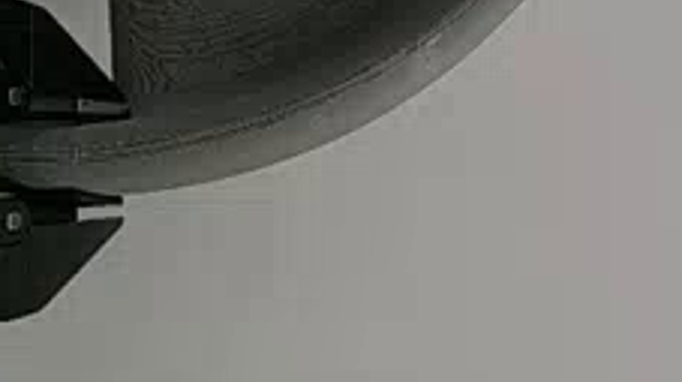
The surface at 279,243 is 0 mm above the table.
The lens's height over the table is 374 mm.
